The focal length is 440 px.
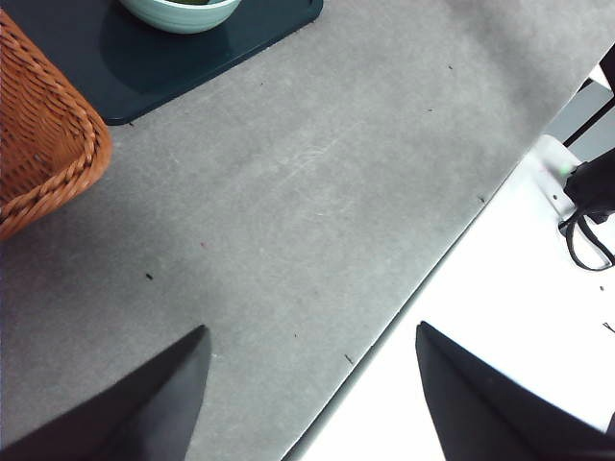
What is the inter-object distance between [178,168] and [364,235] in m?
0.164

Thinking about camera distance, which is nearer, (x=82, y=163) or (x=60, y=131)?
(x=82, y=163)

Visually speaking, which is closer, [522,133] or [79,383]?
[79,383]

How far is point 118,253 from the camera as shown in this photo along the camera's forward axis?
0.306m

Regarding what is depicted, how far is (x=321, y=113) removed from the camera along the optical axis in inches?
16.13

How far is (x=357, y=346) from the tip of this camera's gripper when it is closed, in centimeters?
23.1

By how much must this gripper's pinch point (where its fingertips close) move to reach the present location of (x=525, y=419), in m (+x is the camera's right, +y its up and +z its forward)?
(0.035, -0.002, -0.049)

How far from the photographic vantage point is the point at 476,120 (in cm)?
47.7

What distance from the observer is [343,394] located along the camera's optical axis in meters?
0.327

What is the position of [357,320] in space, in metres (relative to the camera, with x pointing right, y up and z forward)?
(0.035, -0.072, 0.351)

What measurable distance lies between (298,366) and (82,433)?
26.0 cm

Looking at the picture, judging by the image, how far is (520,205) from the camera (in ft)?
1.502

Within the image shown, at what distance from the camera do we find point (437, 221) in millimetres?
412

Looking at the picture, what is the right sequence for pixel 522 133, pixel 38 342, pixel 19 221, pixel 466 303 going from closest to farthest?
pixel 19 221 < pixel 38 342 < pixel 466 303 < pixel 522 133

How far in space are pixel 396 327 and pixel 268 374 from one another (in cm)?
11.3

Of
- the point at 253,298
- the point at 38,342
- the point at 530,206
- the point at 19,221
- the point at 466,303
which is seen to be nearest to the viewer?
the point at 19,221

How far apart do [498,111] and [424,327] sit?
449 mm

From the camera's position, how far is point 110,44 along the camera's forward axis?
0.356m

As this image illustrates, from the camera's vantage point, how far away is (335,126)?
1.343ft

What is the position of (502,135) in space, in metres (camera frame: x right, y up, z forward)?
(0.206, 0.105, 0.483)

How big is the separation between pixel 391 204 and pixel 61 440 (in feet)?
1.160

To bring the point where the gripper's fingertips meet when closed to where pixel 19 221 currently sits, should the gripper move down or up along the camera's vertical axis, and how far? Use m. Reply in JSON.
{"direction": "up", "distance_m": 0.035}

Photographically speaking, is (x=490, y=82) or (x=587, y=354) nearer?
(x=587, y=354)

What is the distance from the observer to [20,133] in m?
0.297

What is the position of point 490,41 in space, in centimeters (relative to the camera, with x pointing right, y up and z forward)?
(21.4, 23.1, 53.5)

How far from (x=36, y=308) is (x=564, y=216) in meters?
0.493

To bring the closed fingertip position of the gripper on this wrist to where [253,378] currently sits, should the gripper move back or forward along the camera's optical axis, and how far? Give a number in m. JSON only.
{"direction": "forward", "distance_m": 0.186}
